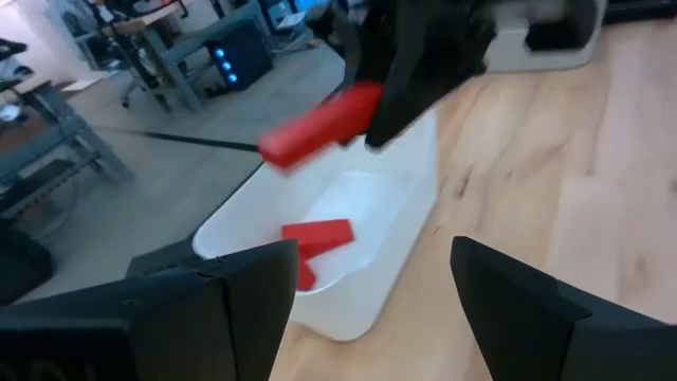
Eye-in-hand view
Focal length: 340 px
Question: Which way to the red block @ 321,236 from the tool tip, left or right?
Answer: Left.

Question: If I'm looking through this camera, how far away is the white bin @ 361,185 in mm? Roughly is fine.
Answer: Somewhere near 378 millimeters.

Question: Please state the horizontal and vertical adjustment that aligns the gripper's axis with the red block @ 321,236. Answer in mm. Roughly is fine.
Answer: The alignment correction needed for the red block @ 321,236 in the gripper frame is 30 millimeters to the left and 89 millimeters down.

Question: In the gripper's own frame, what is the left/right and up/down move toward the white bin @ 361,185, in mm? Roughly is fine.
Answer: Go 10 millimeters to the right and 65 millimeters down.

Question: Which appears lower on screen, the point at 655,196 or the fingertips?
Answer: In the image, the fingertips appear lower than the point at 655,196.

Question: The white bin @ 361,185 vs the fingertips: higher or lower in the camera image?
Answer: In the camera image, the white bin @ 361,185 appears higher than the fingertips.

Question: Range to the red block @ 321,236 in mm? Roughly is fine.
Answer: Roughly 317 millimeters from the viewpoint.

